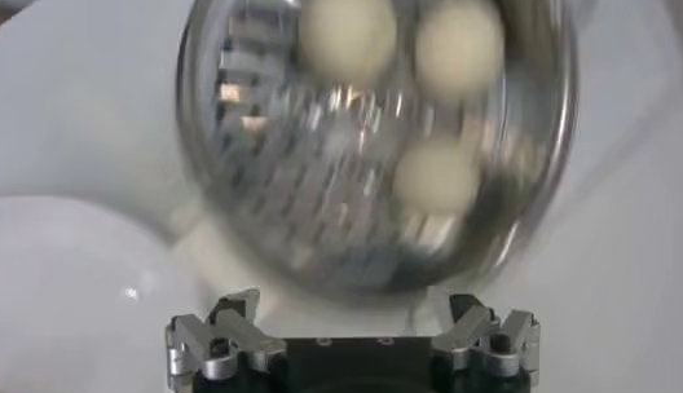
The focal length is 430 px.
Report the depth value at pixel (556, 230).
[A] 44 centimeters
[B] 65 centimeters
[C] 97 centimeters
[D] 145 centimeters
[B]
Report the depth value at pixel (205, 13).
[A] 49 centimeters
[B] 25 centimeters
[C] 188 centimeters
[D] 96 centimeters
[B]
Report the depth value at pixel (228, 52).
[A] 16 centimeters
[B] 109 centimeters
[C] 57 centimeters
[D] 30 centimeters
[D]
